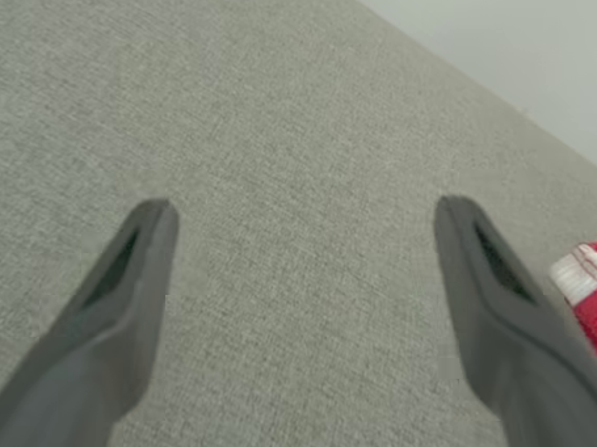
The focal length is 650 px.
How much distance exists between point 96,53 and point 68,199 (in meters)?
0.073

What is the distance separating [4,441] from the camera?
0.216 ft

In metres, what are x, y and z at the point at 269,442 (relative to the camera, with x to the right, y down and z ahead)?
(-0.008, 0.061, 0.195)

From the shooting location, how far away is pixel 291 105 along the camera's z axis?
283 mm

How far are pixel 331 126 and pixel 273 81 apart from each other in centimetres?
3.3

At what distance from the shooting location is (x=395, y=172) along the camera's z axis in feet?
0.945

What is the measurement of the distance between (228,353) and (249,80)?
12.8cm

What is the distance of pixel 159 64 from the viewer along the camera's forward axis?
258 millimetres

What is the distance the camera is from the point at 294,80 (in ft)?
0.977

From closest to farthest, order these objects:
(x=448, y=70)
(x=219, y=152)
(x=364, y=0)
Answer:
1. (x=219, y=152)
2. (x=448, y=70)
3. (x=364, y=0)

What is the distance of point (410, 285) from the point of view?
0.251 metres

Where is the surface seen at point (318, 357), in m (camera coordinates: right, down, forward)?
(0.007, 0.042, 0.215)

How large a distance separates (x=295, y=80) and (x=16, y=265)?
159 mm

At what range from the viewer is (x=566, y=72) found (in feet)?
1.951

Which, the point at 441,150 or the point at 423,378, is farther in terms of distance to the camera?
the point at 441,150

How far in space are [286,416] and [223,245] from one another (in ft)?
0.187

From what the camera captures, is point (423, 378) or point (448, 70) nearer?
point (423, 378)

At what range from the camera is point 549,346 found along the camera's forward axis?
0.075 meters

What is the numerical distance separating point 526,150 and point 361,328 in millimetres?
187

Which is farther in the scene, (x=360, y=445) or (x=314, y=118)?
(x=314, y=118)

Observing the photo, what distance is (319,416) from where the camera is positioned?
206 millimetres

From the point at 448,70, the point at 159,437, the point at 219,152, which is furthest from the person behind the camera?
the point at 448,70

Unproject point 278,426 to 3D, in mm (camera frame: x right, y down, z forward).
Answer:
(-5, 58, 199)
